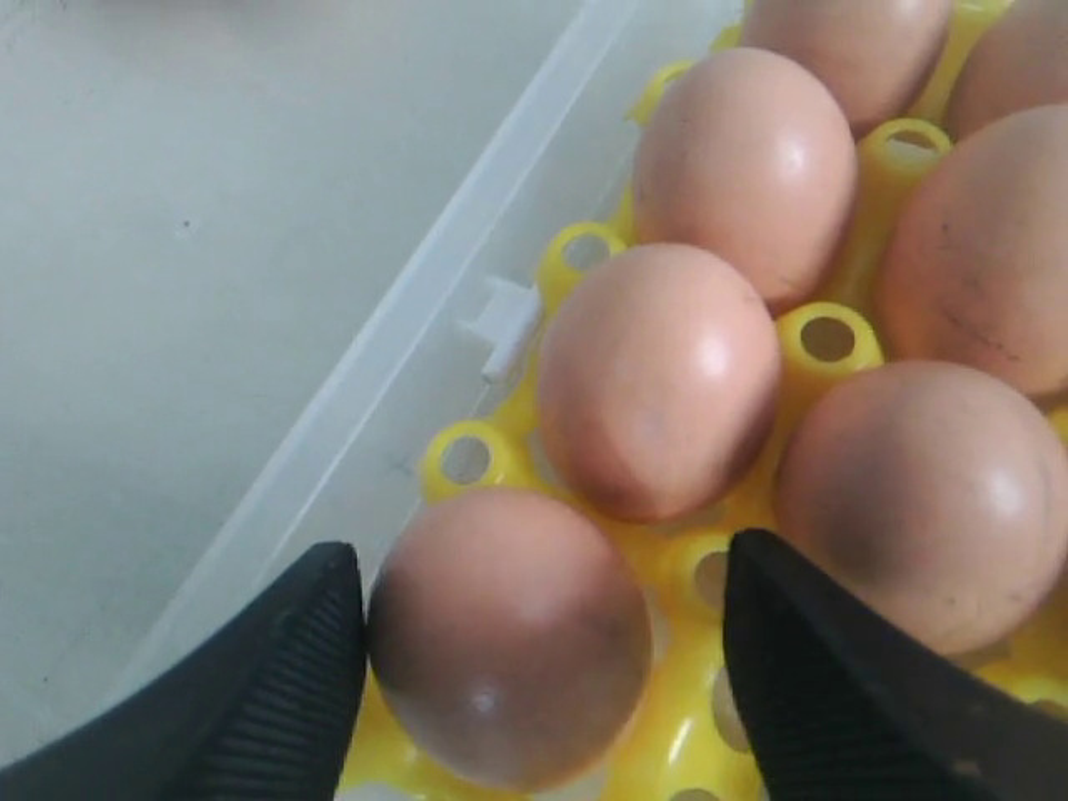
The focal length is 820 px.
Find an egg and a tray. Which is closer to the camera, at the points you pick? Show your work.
Egg: at (509, 633), depth: about 11.0 cm
Tray: at (459, 459), depth: about 15.7 cm
Comparison: 11.0 < 15.7
Answer: egg
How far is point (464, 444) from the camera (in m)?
0.158
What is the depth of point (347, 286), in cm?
22.1
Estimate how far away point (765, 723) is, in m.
0.104
